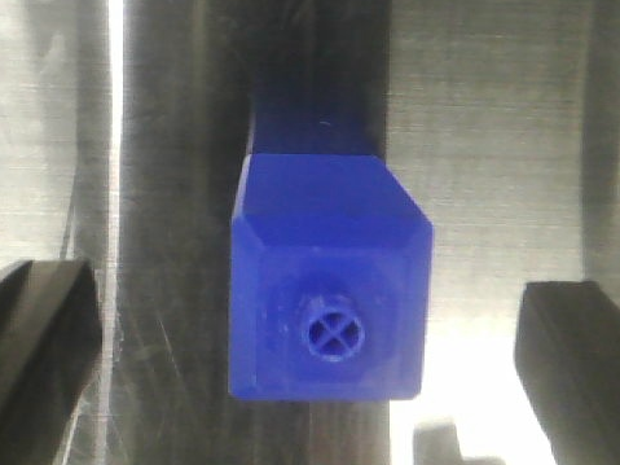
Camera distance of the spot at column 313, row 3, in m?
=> 0.186 m
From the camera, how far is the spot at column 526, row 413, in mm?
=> 237 mm
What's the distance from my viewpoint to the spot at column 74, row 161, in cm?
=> 19.8 cm
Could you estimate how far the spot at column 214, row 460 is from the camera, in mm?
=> 234 mm
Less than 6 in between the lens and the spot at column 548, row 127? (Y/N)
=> N
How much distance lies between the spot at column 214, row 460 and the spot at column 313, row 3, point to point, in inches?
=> 6.3 in
